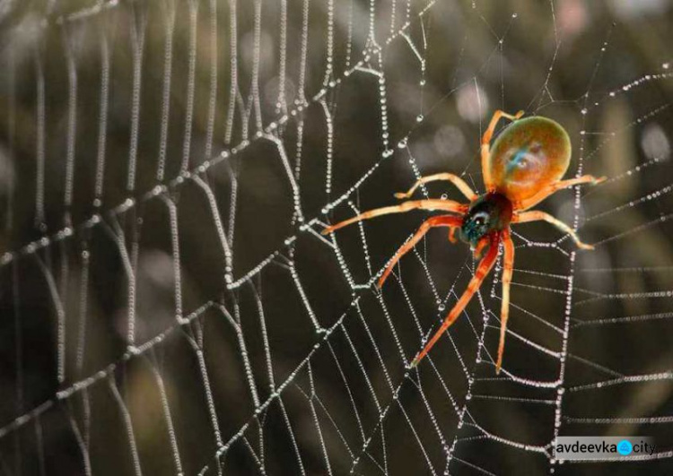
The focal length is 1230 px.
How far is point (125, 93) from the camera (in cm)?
8.1
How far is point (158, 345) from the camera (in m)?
0.08
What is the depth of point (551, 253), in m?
0.08
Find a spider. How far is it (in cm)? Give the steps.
Location: (494, 210)
Opposite edges: (411, 366), (559, 126)
Size in pixels = sqrt((559 - 411)**2 + (366 - 126)**2) = 282 px
Actual size ~ 1.5 cm
Depth = focal length * actual size / size in pixels = 1230 * 1.5 / 282 = 6.5 cm
